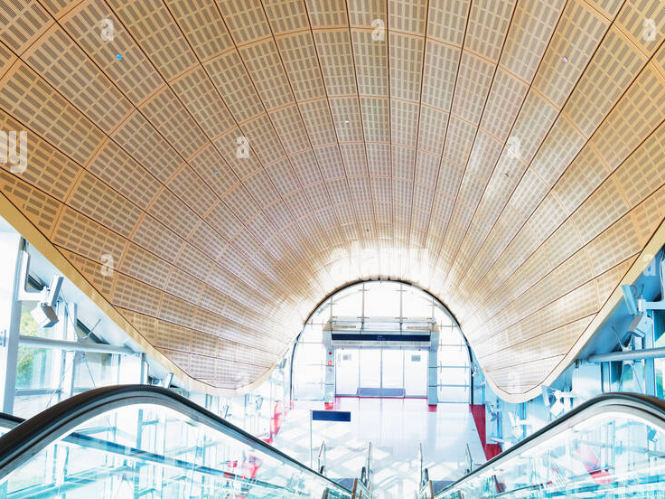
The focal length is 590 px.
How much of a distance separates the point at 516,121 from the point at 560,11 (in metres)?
2.77

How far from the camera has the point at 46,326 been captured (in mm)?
10764

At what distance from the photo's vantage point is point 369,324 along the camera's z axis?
106 ft

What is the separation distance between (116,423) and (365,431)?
25.0m

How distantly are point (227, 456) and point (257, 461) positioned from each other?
1.97 ft

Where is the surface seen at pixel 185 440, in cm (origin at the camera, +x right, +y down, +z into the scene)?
(-121, 160, 490)

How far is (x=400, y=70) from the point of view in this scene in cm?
1159

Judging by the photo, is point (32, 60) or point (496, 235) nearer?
point (32, 60)

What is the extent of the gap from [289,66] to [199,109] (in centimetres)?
186

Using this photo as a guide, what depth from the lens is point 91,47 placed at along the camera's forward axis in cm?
906

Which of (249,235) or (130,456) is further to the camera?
(249,235)

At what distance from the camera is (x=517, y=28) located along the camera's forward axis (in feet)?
29.0

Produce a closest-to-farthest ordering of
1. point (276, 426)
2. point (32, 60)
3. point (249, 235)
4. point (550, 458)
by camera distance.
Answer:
point (550, 458)
point (32, 60)
point (249, 235)
point (276, 426)

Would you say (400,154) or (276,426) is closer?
(400,154)

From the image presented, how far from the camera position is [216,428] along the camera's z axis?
4.35m

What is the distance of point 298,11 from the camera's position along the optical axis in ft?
33.6

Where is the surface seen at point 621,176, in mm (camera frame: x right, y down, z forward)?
(4502, -1117, 8993)

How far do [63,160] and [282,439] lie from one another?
19.9 meters

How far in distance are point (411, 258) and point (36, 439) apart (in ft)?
72.2

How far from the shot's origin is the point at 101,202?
11.3m

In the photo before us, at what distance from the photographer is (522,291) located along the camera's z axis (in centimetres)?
1510

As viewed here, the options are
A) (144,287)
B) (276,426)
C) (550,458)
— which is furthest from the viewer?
(276,426)

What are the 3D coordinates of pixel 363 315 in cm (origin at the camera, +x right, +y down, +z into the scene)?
(179, 368, 3232)
